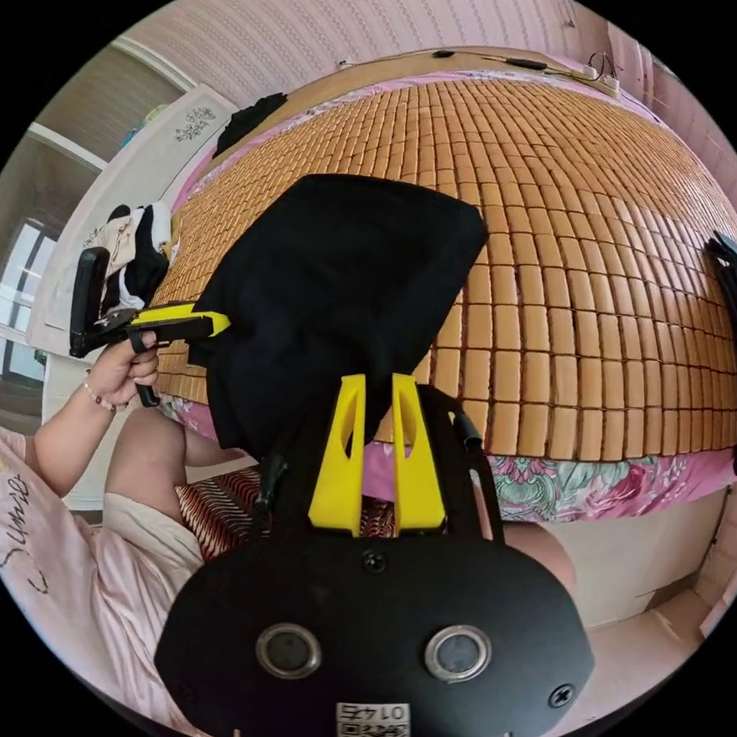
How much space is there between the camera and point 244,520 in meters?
0.36

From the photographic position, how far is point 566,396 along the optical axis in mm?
168

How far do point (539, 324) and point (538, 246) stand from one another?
9.5 centimetres

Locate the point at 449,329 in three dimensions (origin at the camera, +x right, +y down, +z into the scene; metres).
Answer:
(0.079, -0.038, 0.222)

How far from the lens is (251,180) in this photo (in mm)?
532

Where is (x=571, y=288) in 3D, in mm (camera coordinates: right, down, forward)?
(204, -83, 178)

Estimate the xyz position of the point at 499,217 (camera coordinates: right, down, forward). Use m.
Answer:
(0.152, -0.180, 0.221)

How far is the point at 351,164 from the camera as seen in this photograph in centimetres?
36.1

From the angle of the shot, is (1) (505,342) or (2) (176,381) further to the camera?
(2) (176,381)

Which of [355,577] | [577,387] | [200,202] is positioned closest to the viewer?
[355,577]

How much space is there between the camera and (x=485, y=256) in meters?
0.22

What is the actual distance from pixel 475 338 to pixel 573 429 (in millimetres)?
127

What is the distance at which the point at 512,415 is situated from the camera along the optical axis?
184 mm

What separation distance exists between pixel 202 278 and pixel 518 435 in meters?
0.67

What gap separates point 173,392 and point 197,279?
276mm

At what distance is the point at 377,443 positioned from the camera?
8.98 inches

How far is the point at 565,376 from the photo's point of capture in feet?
0.56

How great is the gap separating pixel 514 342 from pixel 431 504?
19.1cm

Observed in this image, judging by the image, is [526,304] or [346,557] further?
[526,304]

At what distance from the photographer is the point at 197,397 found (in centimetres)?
38.0

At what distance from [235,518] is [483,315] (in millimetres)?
516

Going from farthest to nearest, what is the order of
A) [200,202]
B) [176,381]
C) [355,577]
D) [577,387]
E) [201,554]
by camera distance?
[200,202], [176,381], [201,554], [577,387], [355,577]

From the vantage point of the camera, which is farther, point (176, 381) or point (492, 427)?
point (176, 381)
